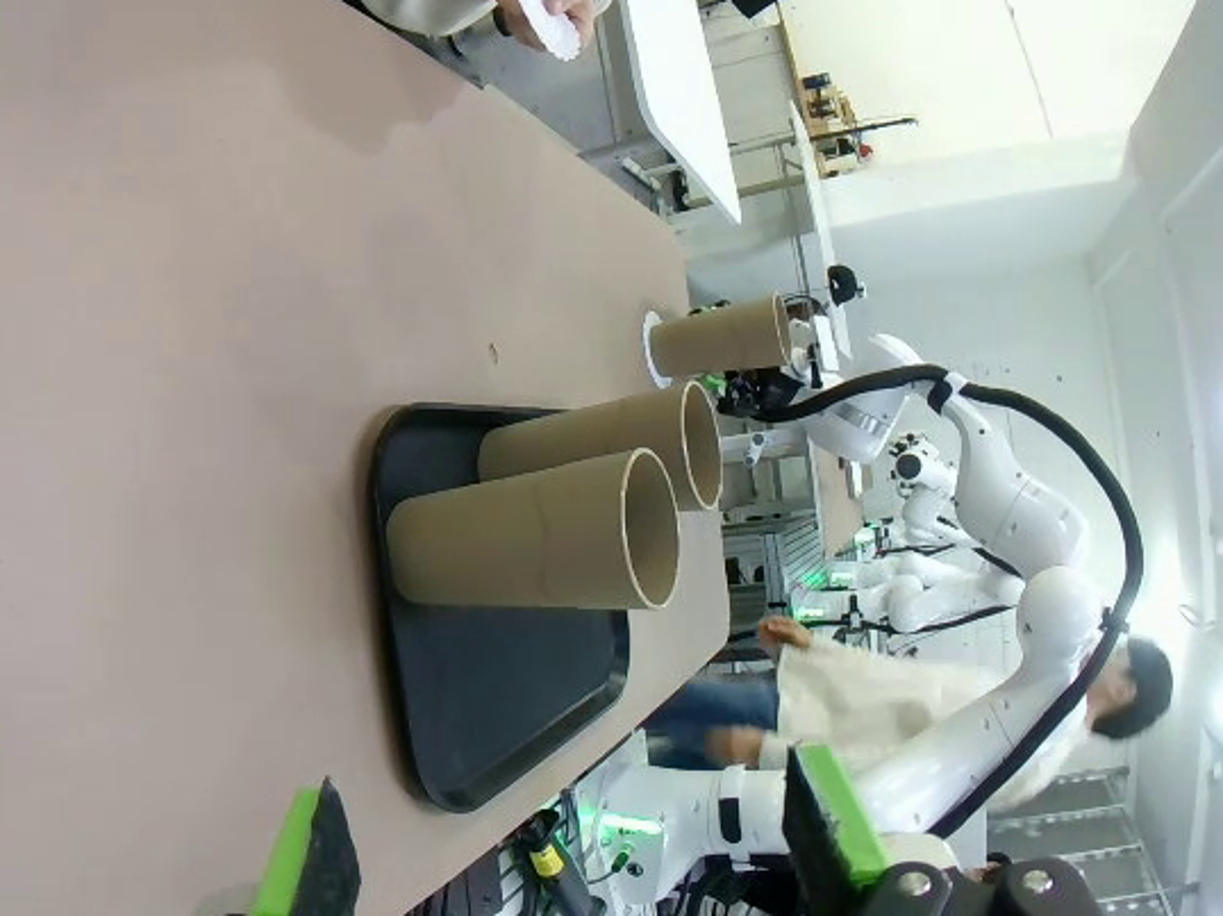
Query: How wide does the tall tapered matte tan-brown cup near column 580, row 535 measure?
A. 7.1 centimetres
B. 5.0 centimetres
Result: A. 7.1 centimetres
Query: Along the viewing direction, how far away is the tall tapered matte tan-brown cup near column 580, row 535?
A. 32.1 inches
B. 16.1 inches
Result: B. 16.1 inches
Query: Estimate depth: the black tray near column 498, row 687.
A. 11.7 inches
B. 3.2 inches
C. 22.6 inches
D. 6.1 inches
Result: C. 22.6 inches
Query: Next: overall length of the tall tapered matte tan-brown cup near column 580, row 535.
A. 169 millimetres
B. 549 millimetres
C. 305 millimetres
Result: A. 169 millimetres
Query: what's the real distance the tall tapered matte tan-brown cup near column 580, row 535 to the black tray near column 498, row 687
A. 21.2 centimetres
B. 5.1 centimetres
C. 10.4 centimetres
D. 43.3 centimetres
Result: A. 21.2 centimetres
